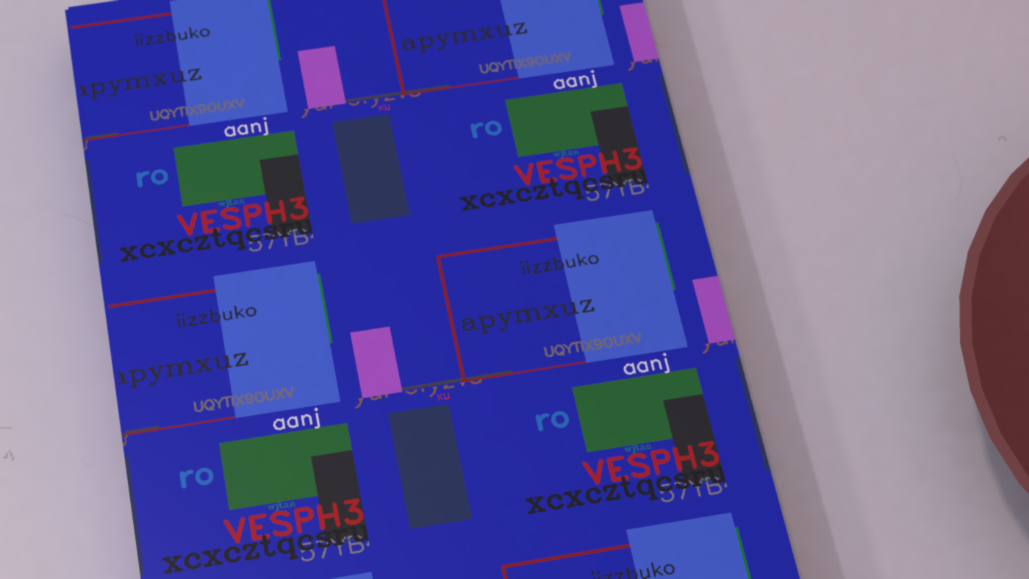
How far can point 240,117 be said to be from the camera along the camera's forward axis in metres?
0.683

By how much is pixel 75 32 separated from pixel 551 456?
17.6 cm

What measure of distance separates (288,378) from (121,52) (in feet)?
0.354

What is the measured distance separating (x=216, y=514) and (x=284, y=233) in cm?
8.0

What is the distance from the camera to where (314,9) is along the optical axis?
0.701 m

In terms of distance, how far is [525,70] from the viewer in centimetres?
69.3

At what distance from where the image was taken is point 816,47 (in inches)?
28.34

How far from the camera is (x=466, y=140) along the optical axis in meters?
0.681

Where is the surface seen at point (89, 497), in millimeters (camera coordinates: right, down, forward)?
(-104, 51, 645)

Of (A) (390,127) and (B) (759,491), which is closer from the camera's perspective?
(B) (759,491)

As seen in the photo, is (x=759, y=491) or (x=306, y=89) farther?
(x=306, y=89)

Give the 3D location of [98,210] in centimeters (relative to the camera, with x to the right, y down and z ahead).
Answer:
(-10.5, -2.0, 66.7)

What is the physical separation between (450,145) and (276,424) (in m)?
0.091

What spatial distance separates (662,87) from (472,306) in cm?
8.3

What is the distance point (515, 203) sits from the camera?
26.44 inches

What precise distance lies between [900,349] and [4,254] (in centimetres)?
23.1

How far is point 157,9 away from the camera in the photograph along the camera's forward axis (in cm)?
70.0

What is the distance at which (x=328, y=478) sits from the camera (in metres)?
0.630

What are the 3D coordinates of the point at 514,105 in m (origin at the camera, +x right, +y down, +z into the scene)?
(0.000, -0.048, 0.687)

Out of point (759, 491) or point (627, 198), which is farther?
point (627, 198)

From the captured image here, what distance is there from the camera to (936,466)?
2.149 ft
